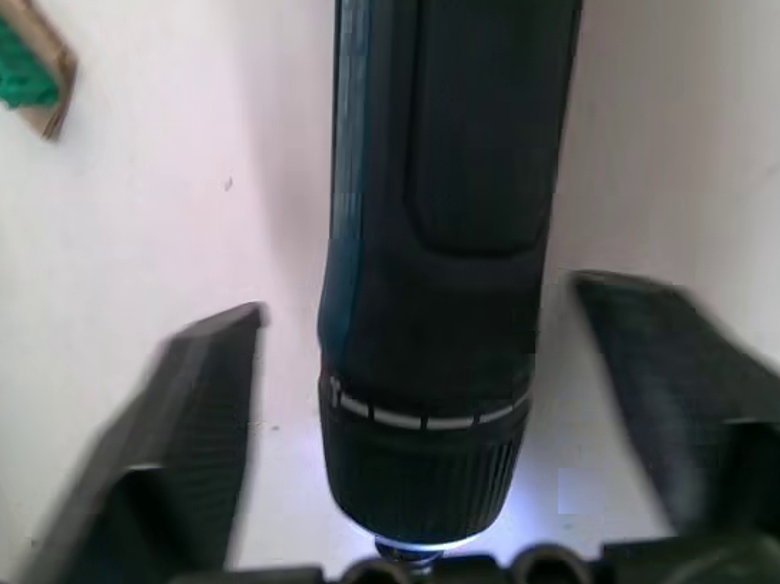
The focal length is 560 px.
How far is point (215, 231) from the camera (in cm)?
13.8
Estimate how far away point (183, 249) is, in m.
0.145
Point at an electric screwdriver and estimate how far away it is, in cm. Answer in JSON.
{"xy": [458, 10], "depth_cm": 7.0}
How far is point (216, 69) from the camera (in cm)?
12.6
